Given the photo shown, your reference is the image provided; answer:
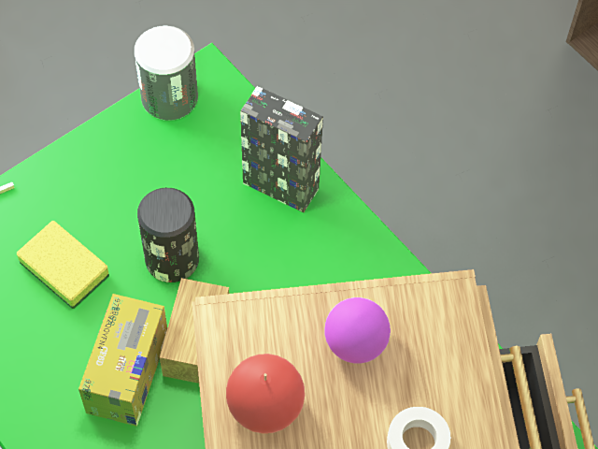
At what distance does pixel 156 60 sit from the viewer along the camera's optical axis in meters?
1.705

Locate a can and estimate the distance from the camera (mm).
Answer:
(168, 234), 1575 mm

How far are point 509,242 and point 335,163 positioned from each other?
1.189 ft

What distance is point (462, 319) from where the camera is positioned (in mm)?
1350

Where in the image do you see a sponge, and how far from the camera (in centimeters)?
(63, 265), 166.1 centimeters

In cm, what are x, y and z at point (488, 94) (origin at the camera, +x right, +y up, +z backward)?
(37.3, 25.5, -273.6)

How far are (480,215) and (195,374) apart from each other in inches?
44.18

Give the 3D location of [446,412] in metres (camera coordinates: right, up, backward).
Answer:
(0.138, -0.176, -1.303)

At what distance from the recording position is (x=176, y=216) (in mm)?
1585

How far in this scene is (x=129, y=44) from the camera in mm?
2780

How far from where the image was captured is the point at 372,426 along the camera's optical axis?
4.248 ft

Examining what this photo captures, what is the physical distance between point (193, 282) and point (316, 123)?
0.767 feet

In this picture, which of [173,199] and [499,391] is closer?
[499,391]

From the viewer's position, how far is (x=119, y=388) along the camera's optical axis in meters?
1.534

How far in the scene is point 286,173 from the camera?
5.481ft

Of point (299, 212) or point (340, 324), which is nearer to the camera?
point (340, 324)

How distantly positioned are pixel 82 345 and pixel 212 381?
36.7 centimetres

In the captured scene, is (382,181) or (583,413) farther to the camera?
(382,181)

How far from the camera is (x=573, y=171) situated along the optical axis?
265.3cm
